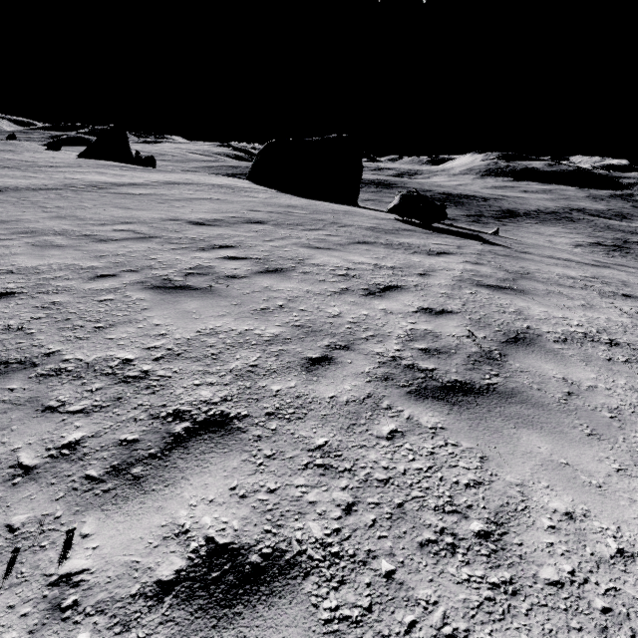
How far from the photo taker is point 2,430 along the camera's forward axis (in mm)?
2293

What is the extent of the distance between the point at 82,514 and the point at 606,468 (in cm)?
352

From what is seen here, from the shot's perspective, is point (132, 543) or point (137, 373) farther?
point (137, 373)

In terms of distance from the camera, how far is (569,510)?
2018mm

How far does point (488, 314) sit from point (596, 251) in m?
54.2

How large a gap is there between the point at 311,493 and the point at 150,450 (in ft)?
3.84

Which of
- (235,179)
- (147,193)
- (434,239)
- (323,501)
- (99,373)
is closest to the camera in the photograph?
(323,501)

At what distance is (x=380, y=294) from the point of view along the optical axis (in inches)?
208

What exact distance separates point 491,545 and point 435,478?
464mm

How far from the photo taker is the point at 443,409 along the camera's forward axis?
284cm

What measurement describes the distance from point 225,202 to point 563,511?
15.7 m

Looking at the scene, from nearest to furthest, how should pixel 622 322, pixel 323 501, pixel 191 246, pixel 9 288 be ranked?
pixel 323 501 → pixel 9 288 → pixel 622 322 → pixel 191 246

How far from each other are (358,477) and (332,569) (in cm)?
59

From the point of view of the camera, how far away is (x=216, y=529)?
178 centimetres

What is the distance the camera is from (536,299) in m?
5.89

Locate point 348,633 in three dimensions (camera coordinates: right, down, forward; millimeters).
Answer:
(130, 1388, 1408)

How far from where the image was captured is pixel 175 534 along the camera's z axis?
174 centimetres

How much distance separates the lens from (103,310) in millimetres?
4074

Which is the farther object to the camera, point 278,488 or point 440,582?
point 278,488

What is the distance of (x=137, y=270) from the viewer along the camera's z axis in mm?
5566

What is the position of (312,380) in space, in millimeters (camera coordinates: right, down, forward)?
(-62, 591, 3074)

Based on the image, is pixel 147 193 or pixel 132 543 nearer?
pixel 132 543

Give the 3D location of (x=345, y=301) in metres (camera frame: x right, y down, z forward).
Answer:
(0.41, -0.27, 4.91)
